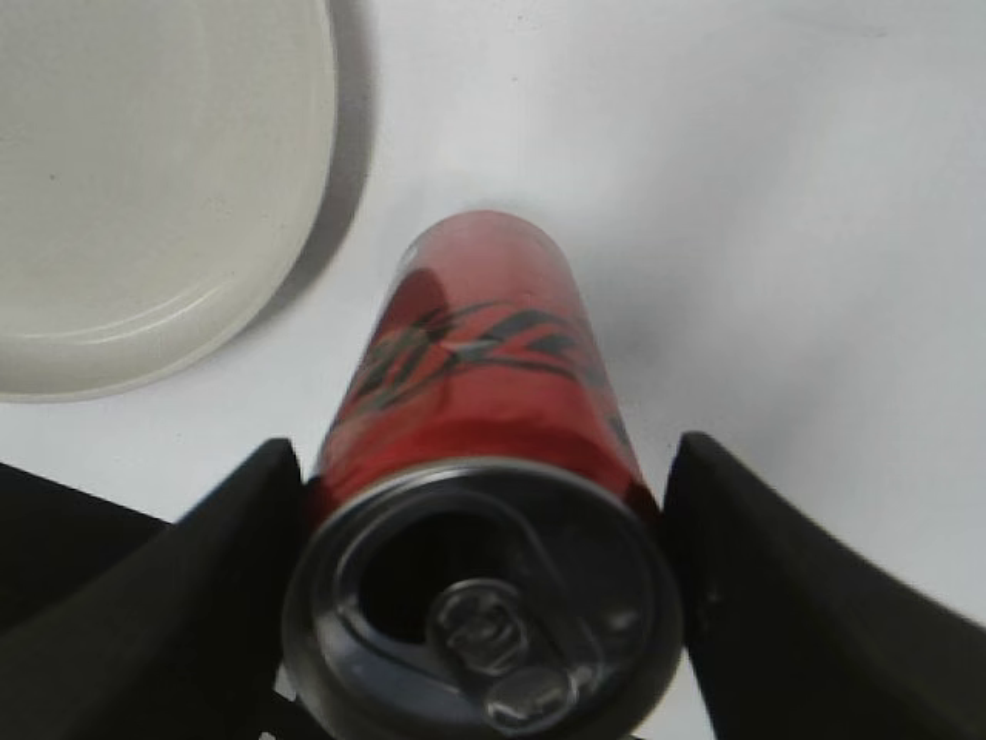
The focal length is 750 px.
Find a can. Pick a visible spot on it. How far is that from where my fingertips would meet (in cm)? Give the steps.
Where the fingertips would meet: at (489, 500), depth ≈ 12.1 cm
Can: at (481, 592), depth ≈ 9.8 cm
Forward = object depth - fingertip depth = 9.8 - 12.1 = -2.3 cm
Right of the fingertips ≈ -0.1 cm
Down from the fingertips ≈ 0.7 cm
Straight-line distance = √(forward² + right² + down²) = √((-2.3)² + (-0.1)² + 0.7²) = 2.4 cm
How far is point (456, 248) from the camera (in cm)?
19.0
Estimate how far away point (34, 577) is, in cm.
31.0
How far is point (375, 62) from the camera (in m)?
0.24
